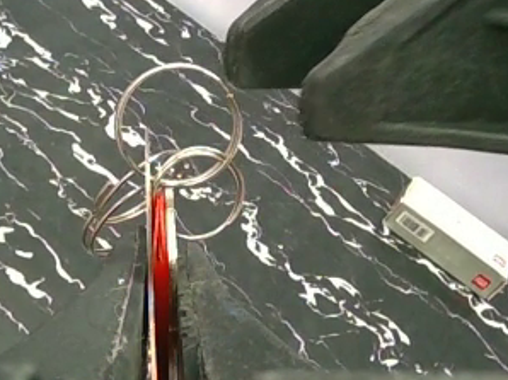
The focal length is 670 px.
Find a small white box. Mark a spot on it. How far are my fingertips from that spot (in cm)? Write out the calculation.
Where the fingertips would meet: at (161, 258), depth ≈ 14.9 cm
Small white box: at (430, 220), depth ≈ 60.1 cm
Forward = object depth − fingertip depth = 60.1 − 14.9 = 45.2 cm
Right of the fingertips ≈ 23.7 cm
Down from the fingertips ≈ 2.4 cm
Distance = √(forward² + right² + down²) = √(45.2² + 23.7² + 2.4²) = 51.1 cm
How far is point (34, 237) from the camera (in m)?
0.451
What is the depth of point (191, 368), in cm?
8.8
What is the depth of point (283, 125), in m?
0.676
